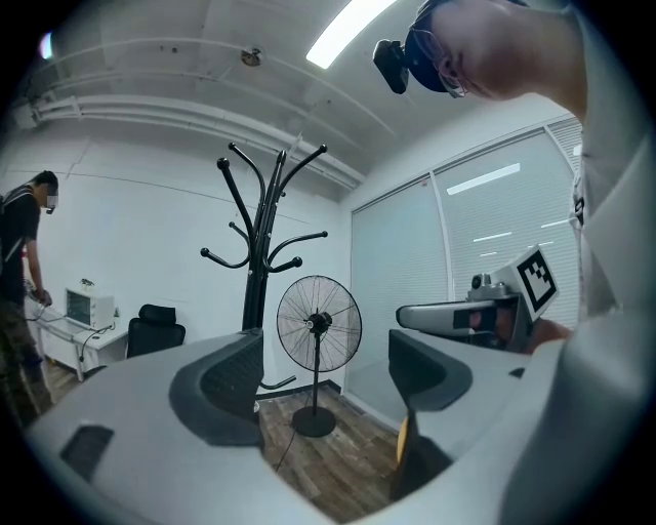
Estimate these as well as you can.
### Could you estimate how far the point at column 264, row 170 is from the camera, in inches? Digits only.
65.9

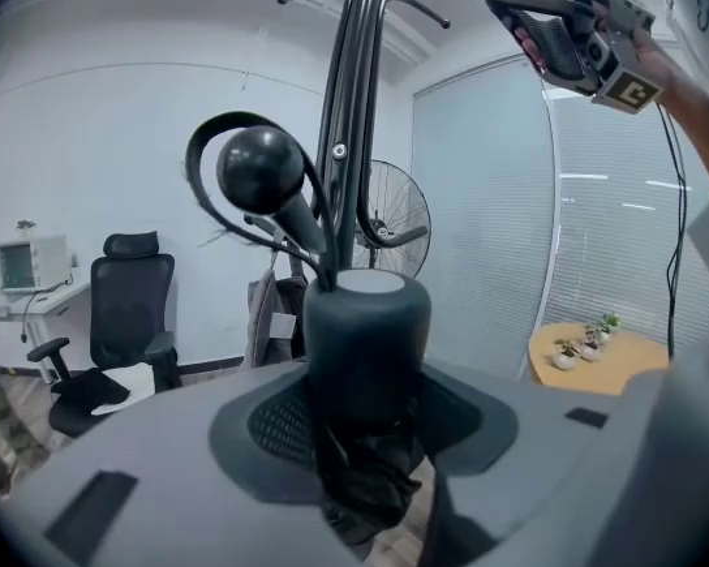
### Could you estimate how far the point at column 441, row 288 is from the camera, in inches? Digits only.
54.4

